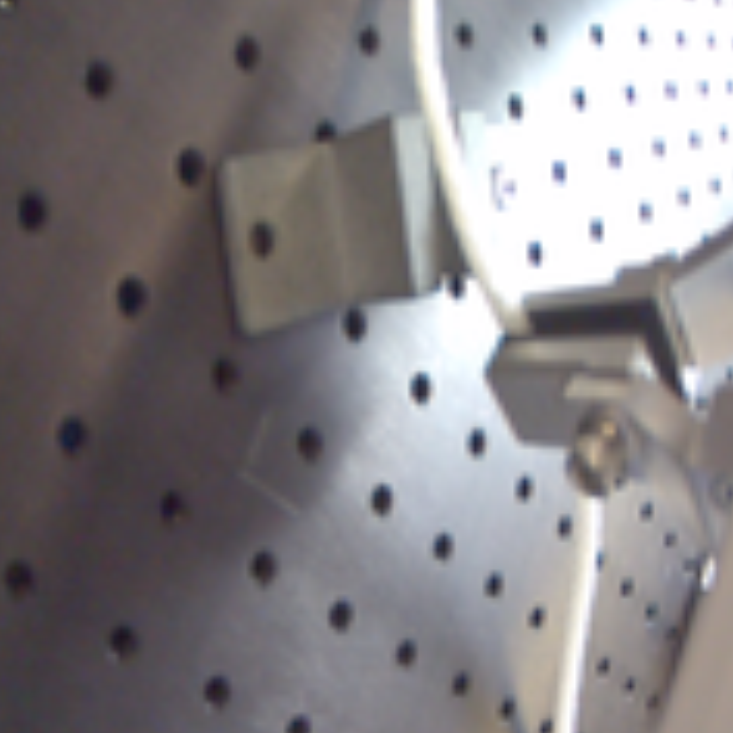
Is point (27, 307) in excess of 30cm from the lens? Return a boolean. false
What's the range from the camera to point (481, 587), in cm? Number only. 18.7
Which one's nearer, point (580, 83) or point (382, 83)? point (382, 83)
